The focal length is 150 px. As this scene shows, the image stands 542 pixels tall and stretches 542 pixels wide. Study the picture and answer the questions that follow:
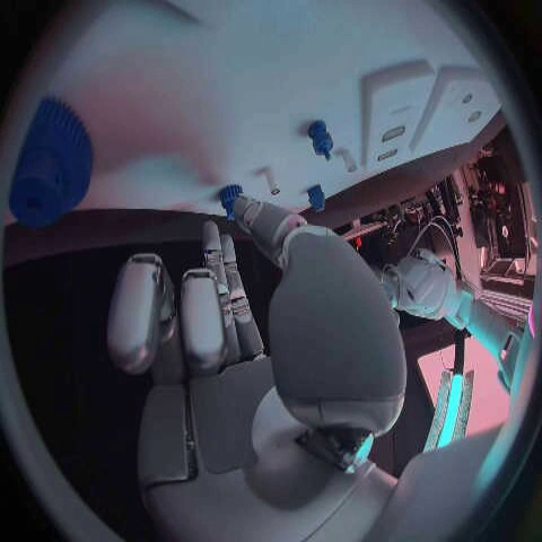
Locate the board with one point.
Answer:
(226,101)

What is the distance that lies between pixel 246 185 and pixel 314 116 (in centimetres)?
7.8

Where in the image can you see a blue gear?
(51, 164)

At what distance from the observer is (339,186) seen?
0.650 feet

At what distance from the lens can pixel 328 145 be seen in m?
0.085

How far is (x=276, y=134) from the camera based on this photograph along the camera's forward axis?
8.6 cm

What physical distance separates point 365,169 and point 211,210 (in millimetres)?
195

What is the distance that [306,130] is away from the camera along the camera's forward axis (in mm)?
88

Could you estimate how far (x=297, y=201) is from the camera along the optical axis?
21.3 cm

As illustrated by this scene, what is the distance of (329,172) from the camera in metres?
0.152

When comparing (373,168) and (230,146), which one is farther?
(373,168)

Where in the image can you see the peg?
[232, 200]

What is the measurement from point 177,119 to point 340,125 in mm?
108

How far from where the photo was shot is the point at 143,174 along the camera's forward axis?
0.232 ft

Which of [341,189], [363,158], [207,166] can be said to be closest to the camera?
[207,166]

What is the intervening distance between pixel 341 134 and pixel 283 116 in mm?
58

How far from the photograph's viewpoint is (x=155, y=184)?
8.4 centimetres

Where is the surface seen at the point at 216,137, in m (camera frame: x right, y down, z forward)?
(-0.029, -0.062, 0.073)

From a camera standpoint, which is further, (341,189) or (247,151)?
(341,189)

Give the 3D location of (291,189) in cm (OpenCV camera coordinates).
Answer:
(3.0, -7.7, 16.9)
